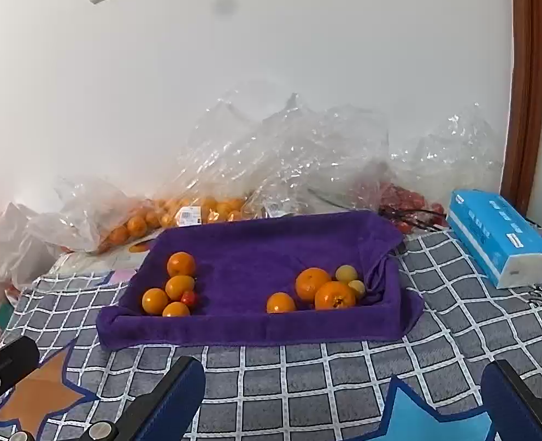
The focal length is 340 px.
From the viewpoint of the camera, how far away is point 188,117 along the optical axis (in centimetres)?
61.0

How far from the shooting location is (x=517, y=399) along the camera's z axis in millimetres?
64

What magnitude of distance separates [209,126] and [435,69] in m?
0.415

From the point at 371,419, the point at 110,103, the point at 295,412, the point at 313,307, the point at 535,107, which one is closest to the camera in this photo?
the point at 371,419

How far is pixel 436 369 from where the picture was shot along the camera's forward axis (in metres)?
0.259

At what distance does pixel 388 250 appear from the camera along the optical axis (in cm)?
39.2

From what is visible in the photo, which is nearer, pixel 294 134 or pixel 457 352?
pixel 457 352

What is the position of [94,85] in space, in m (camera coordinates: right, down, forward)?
(-0.372, -0.280, 0.584)

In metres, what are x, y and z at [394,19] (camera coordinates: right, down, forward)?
(0.195, -0.368, 0.500)

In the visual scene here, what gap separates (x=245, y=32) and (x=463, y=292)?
0.539 m

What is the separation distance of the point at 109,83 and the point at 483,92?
2.405ft

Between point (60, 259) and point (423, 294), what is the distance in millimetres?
664

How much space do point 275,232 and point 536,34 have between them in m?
0.613

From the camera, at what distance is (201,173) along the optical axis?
1.908 feet

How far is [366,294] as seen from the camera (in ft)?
1.185

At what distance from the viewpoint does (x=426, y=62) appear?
529 mm

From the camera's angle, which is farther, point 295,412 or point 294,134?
point 294,134

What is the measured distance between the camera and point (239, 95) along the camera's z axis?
58.8 centimetres

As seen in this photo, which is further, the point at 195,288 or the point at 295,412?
the point at 195,288

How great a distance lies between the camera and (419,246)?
0.434 meters

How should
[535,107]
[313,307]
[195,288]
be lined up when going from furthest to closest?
[535,107], [195,288], [313,307]

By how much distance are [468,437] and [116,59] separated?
77.1 cm

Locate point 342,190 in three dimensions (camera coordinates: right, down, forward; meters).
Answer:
(0.105, -0.046, 0.496)
